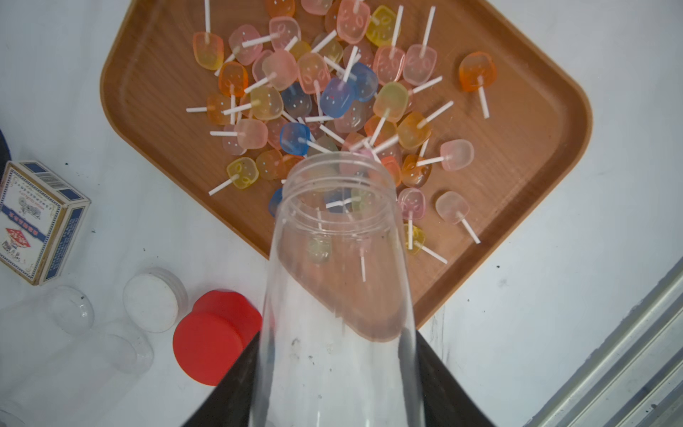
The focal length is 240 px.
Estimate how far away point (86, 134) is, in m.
0.206
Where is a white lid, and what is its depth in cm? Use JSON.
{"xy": [155, 295], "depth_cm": 21.6}
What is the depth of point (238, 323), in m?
0.201
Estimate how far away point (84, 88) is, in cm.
19.9
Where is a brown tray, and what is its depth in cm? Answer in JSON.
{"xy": [530, 143], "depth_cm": 17.0}
